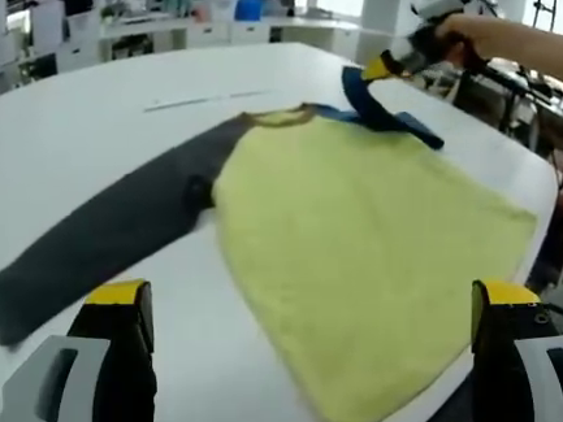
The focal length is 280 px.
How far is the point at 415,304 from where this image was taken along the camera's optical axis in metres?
0.202

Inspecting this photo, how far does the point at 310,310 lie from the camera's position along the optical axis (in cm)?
19.9

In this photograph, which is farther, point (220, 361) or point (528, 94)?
point (528, 94)

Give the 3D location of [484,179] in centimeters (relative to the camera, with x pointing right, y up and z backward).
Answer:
(31.9, 3.8, -34.9)

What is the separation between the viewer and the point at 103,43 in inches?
68.70

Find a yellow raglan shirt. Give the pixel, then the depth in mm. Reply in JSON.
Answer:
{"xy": [364, 252], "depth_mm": 244}

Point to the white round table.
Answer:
(39,142)

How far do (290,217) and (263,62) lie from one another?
67.1cm

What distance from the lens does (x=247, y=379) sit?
0.518 feet

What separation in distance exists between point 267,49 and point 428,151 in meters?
0.809

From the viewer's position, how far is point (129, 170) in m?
0.311

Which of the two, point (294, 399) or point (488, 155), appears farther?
point (488, 155)

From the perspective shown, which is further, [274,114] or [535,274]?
[274,114]

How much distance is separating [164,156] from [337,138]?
0.825 ft

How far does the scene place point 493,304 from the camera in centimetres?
7.6

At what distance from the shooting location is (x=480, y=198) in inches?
12.28

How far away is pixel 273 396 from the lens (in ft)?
0.491

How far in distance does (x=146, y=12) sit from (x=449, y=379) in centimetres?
623.0

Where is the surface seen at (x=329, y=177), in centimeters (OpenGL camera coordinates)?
(5.8, 4.0, -32.7)
